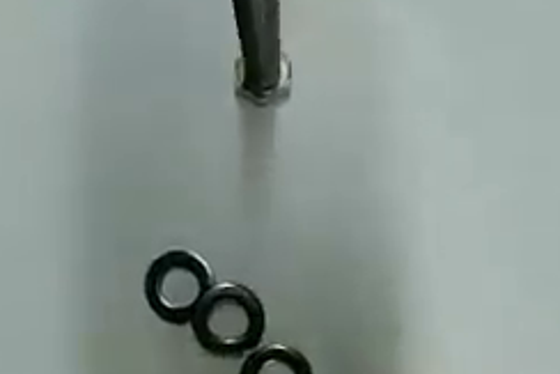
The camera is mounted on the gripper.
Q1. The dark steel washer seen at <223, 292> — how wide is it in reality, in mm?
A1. 20 millimeters

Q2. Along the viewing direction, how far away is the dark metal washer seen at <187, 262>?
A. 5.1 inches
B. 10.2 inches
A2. A

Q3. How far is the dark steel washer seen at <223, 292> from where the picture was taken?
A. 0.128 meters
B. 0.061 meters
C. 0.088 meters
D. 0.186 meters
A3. A

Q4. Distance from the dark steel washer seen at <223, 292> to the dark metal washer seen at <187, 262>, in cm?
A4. 1.3 centimeters

